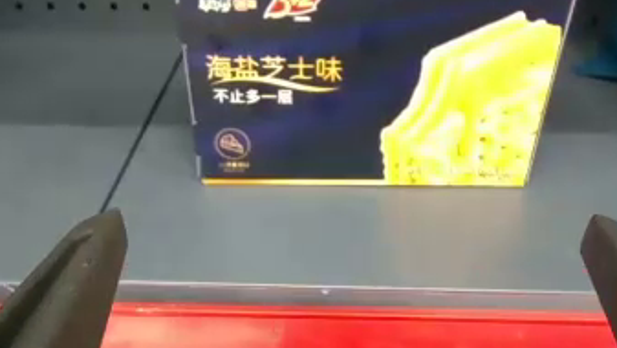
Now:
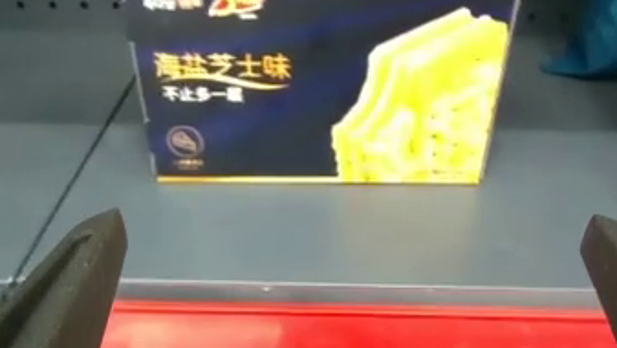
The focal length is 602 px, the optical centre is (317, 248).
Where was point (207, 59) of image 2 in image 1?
[259, 61]
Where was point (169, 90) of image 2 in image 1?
[219, 92]
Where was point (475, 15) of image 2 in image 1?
[530, 19]
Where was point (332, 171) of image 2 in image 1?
[378, 174]
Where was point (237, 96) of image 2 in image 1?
[287, 98]
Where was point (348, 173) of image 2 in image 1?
[394, 175]
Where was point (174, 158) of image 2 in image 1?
[221, 161]
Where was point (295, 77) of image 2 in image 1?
[346, 80]
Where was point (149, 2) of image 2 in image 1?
[204, 5]
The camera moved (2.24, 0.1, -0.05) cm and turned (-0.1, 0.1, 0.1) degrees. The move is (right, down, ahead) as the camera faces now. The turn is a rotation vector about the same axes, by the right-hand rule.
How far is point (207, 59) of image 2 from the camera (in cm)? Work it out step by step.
Match in image 1: (259, 61)
Lens distortion: small
With the camera's turn undone = (259, 61) rotated by (0.1, -0.1, -0.1) degrees = (258, 60)
Disparity in x = 258 − 207 = 51 px
Pixels from centre = 258 − 317 = -59 px
Depth = (focal length × move right − pixels from centre × move ahead) / disparity = (602 × 2.24 − (-59) × (-0.05)) / 51 = (1348.48 − 2.95) / 51 = 1345.53 / 51 = 26.4 cm
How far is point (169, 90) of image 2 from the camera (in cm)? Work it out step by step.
Match in image 1: (219, 92)
Lens distortion: small
With the camera's turn undone = (219, 92) rotated by (0.1, -0.1, -0.1) degrees = (218, 91)
Disparity in x = 218 − 169 = 49 px
Pixels from centre = 218 − 317 = -99 px
Depth = (focal length × move right − pixels from centre × move ahead) / disparity = (602 × 2.24 − (-99) × (-0.05)) / 49 = (1348.48 − 4.95) / 49 = 1343.53 / 49 = 27.4 cm
